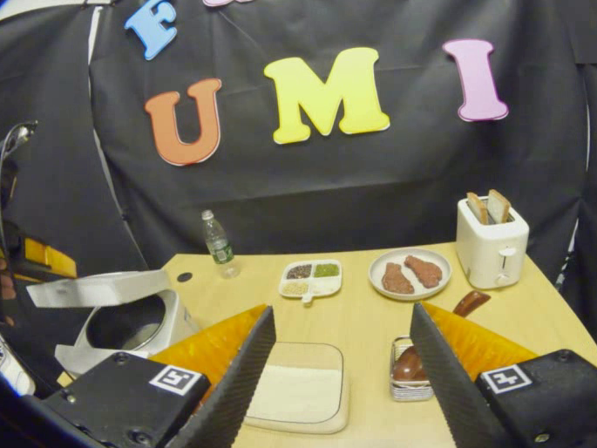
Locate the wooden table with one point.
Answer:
(356, 439)

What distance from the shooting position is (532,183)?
66.6 cm

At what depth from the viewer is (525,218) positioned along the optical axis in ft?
2.346

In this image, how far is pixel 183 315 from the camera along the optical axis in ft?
1.497

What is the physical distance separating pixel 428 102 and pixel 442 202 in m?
0.349

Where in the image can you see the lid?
(98,289)

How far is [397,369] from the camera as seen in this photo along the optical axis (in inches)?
12.97

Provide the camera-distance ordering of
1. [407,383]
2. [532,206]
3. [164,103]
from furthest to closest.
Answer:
1. [164,103]
2. [532,206]
3. [407,383]

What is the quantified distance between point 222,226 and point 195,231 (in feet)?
0.393

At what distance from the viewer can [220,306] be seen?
0.653m

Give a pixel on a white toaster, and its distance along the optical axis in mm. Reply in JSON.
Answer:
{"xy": [492, 247], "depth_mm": 435}

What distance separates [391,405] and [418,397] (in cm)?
4.4

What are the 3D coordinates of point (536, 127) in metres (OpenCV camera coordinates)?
(0.748, -0.338, 0.594)

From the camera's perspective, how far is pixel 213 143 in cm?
84.9

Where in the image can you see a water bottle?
(216,234)

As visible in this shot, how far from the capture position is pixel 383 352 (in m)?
0.430

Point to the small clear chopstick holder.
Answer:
[406, 369]

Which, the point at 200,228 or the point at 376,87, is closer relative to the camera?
the point at 376,87

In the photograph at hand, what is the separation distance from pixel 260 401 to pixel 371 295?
356 mm

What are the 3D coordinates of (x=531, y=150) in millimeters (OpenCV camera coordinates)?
(733, -254, 629)

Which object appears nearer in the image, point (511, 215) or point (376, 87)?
point (511, 215)

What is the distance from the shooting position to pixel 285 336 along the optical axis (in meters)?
0.523

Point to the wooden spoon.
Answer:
(469, 304)
